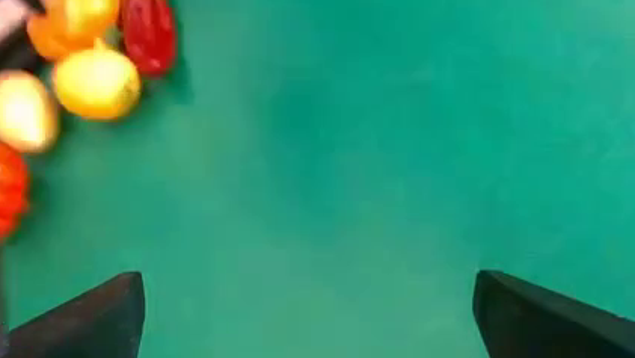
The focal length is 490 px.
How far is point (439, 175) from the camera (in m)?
0.292
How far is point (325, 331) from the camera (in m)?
0.284
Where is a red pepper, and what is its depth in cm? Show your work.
Position in the image: (147, 17)
Edges: (121, 25), (172, 18)
Apparent size = sqrt((172 - 121)^2 + (25 - 18)^2) = 51 px
Physical size: about 4.4 cm
Distance = focal length * physical size / apparent size = 490 * 4.4 / 51 = 42.3 cm
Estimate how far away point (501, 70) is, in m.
0.302
